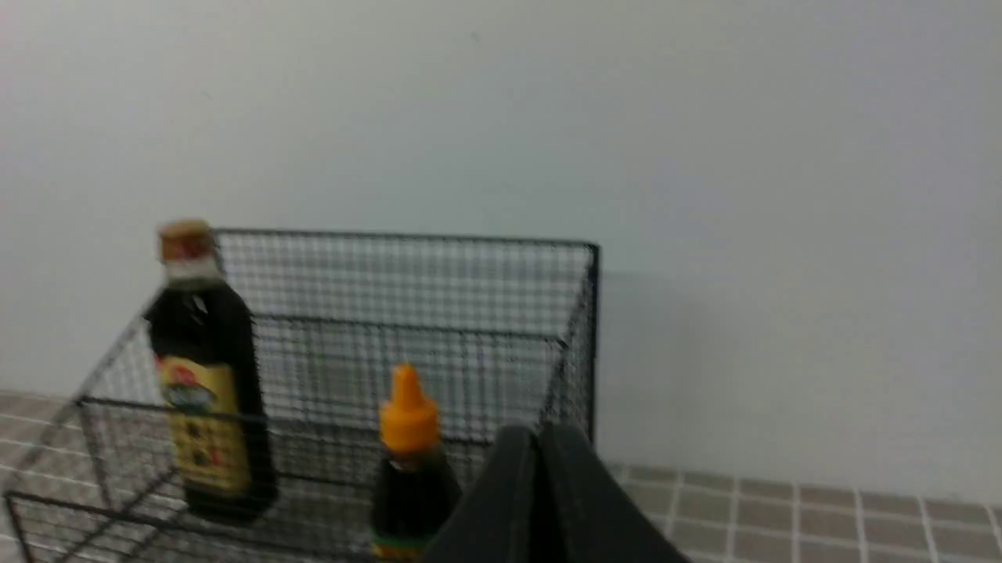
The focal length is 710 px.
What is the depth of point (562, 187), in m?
0.579
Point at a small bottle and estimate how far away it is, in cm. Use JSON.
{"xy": [416, 497], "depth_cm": 36.4}
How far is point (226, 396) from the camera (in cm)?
52.3
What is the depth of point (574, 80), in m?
0.545
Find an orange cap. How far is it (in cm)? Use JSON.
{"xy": [409, 413], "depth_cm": 35.0}
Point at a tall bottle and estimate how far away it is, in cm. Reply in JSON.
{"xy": [200, 319], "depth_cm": 50.3}
